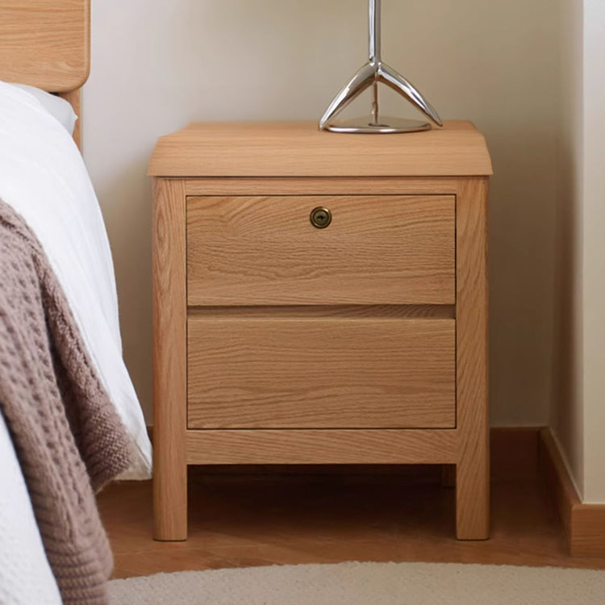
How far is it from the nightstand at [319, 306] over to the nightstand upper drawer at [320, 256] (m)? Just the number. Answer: 0.07
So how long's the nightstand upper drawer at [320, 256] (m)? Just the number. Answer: 0.36
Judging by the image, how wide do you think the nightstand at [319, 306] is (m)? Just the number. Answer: 0.46
